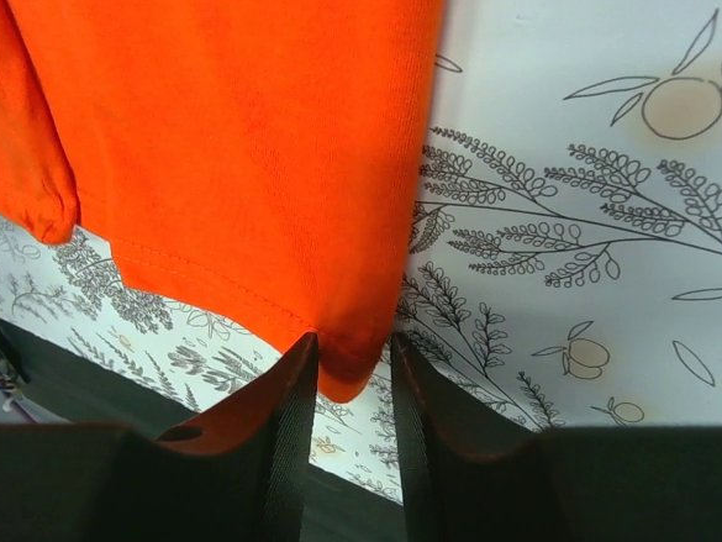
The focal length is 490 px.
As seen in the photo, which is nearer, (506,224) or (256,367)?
(506,224)

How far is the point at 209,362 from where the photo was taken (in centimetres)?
22.4

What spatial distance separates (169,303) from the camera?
0.689 feet

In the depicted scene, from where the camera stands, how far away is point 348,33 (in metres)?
0.10

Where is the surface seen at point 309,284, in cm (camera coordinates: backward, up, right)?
(-14.6, -0.4, -1.6)

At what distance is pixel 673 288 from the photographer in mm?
100

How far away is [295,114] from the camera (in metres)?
0.12

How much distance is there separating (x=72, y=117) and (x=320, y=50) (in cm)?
10.6

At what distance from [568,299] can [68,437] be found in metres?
0.11

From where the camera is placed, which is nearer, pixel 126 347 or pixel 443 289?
pixel 443 289

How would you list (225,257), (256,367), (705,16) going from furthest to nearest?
(256,367), (225,257), (705,16)

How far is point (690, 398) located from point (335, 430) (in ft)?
0.43

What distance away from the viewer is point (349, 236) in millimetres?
126

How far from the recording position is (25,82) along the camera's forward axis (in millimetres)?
161

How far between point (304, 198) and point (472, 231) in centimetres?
4.5

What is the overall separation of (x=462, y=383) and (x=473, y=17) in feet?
0.33

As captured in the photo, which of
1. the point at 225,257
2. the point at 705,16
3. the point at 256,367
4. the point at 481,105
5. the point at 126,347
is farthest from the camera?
the point at 126,347

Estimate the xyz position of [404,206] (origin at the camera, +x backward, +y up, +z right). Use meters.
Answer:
(-0.116, 0.015, 0.010)

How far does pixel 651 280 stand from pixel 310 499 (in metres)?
0.21

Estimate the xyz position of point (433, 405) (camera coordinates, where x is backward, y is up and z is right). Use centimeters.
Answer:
(-8.8, -2.5, 1.3)

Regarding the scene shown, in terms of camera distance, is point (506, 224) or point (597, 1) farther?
point (506, 224)

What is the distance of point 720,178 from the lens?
0.279 ft

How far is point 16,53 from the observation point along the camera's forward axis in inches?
6.17
